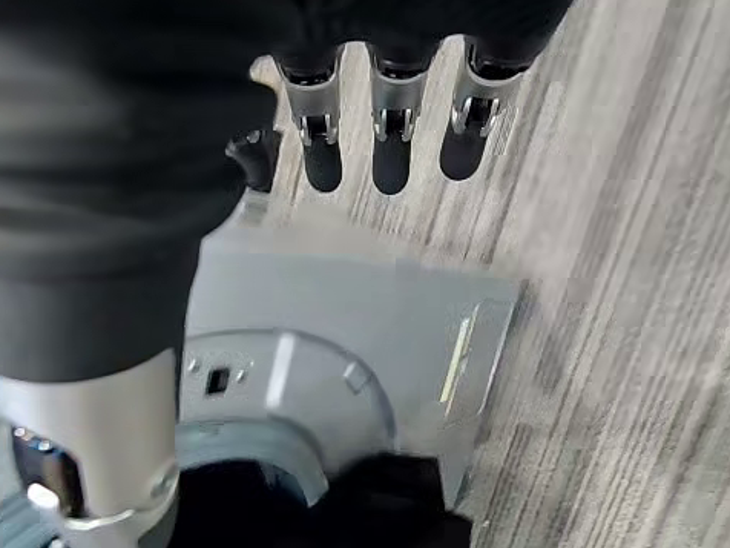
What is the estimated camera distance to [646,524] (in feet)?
1.515

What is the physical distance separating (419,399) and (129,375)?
0.380 meters

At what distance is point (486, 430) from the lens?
565 mm

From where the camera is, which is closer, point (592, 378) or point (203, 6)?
point (203, 6)

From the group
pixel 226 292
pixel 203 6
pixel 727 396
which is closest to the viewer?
pixel 203 6

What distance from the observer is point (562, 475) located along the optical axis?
1.670 feet

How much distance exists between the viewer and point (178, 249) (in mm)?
63

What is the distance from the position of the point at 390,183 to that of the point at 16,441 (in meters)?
0.136

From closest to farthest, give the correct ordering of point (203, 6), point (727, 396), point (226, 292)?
point (203, 6), point (226, 292), point (727, 396)

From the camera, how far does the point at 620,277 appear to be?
0.491 meters

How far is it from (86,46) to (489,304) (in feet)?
1.576

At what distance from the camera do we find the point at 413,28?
7.7cm

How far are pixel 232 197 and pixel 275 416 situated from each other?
275 mm

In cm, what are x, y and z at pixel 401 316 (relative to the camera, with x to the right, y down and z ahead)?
(2.8, 3.4, 38.4)

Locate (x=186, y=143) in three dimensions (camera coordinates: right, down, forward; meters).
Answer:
(-0.020, -0.015, 0.055)

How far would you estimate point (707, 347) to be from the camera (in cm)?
44.5

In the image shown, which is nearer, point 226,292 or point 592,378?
point 226,292

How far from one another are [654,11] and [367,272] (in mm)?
408

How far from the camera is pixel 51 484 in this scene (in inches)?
2.62

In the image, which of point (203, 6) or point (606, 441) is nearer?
point (203, 6)

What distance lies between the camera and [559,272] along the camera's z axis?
0.528 metres

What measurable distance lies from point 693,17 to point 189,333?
0.531 meters

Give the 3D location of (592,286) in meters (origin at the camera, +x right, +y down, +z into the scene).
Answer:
(0.232, 0.013, 0.506)
